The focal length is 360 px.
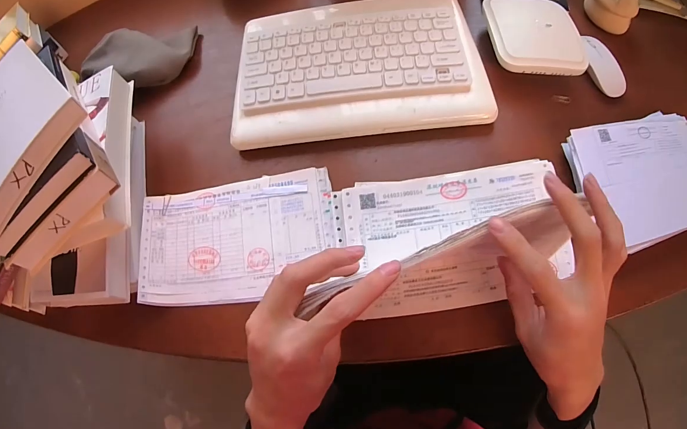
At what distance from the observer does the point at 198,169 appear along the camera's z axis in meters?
0.445

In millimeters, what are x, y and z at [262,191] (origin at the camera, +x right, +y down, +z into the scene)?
(-94, -26, 409)

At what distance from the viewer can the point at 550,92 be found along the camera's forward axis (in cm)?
40.1

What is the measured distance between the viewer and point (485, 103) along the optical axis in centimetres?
38.4

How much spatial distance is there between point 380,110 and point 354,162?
6.5cm

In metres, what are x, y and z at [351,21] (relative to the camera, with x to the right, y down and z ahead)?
(0.013, -0.246, 0.413)

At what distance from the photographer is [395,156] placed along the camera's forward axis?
401 mm

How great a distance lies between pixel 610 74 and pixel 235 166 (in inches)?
20.85

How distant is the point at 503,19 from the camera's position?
0.387 metres

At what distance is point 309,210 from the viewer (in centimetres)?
39.6

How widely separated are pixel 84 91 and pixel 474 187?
49.1cm

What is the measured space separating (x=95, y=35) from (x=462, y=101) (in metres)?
0.782

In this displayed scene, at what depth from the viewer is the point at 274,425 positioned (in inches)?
9.46

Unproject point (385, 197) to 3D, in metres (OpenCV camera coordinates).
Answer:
(0.044, -0.018, 0.380)

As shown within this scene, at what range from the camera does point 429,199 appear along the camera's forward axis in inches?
14.77

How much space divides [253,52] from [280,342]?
0.370 meters

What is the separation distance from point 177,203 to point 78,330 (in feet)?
0.844

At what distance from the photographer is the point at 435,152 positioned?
15.58 inches
